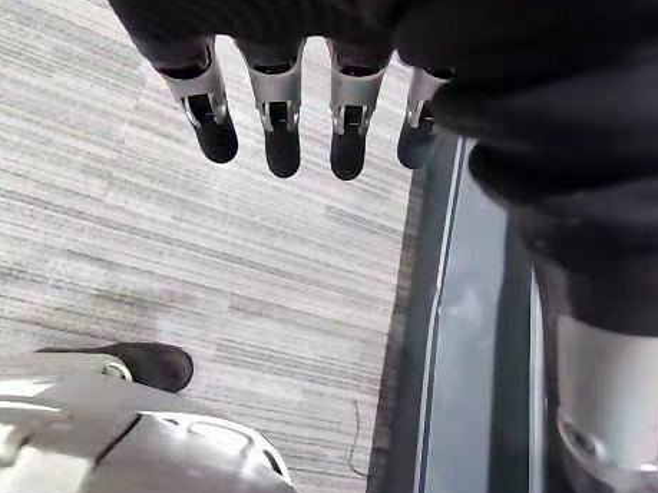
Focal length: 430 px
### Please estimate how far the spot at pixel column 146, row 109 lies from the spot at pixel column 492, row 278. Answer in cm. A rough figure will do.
around 54 cm

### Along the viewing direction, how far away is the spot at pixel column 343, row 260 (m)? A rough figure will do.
around 0.68 m

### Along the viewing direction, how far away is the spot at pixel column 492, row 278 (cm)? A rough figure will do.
around 61 cm

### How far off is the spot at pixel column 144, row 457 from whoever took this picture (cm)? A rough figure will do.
around 14 cm

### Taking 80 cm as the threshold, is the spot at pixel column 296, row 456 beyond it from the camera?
no

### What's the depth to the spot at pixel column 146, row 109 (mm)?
around 626 mm

